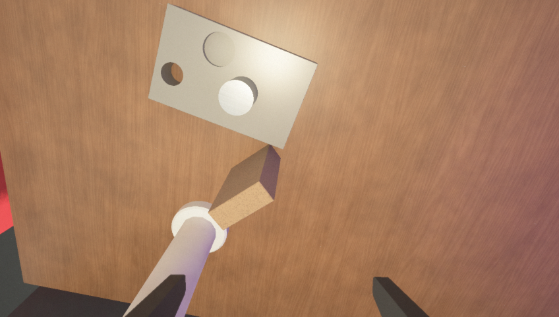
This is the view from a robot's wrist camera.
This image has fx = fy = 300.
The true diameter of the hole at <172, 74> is 0.029m.
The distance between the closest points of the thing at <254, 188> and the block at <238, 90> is 0.009m.
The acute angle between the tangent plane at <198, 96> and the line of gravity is 90 deg.
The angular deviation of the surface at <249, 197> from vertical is 90 deg.
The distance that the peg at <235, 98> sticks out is 0.040m.
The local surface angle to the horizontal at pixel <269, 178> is 90 deg.
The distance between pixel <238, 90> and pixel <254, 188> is 0.112m.
